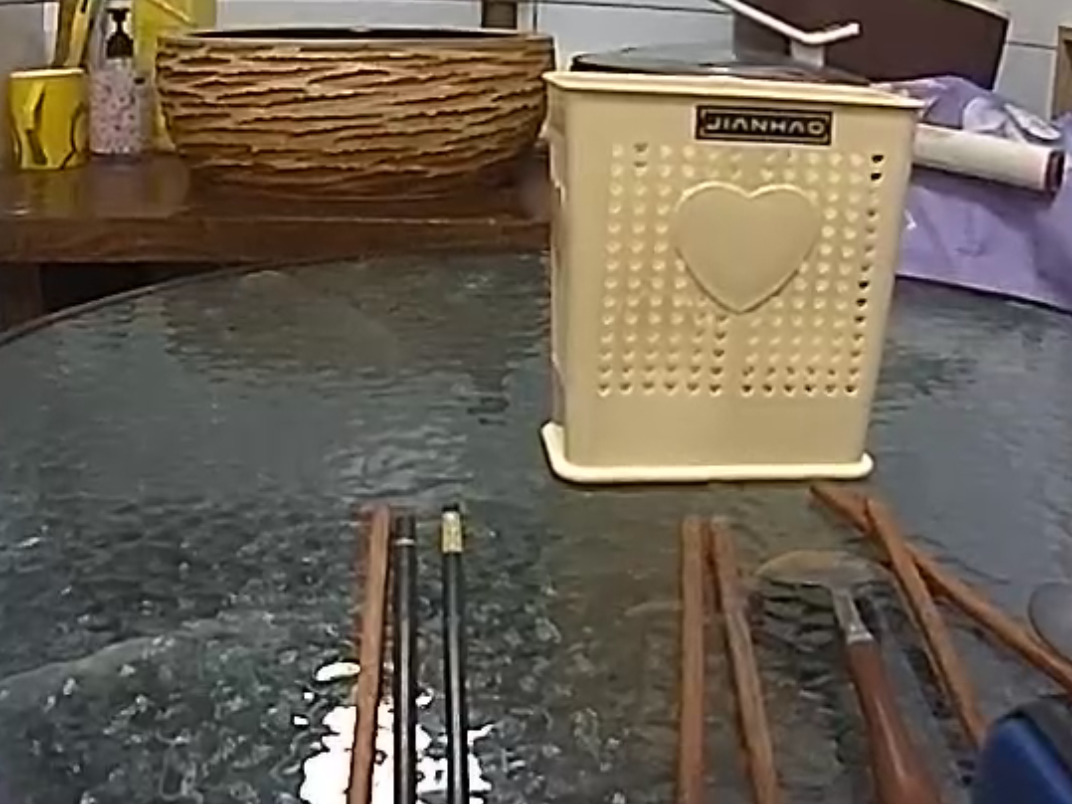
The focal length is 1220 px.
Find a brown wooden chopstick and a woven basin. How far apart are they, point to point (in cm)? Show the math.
Brown wooden chopstick: pixel (722, 558), depth ≈ 40.5 cm
Woven basin: pixel (303, 108), depth ≈ 101.5 cm
Offset across the image ≈ 37.1 cm
Depth offset = 101.5 - 40.5 = 61.0 cm
Straight-line distance = √(offset across the image² + depth offset²) = √(37.1² + 61.0²) = 71.4 cm
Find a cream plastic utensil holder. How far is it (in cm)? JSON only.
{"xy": [722, 217], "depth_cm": 45.5}
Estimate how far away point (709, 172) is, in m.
0.449
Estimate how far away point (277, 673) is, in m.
0.346
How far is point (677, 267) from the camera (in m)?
0.462
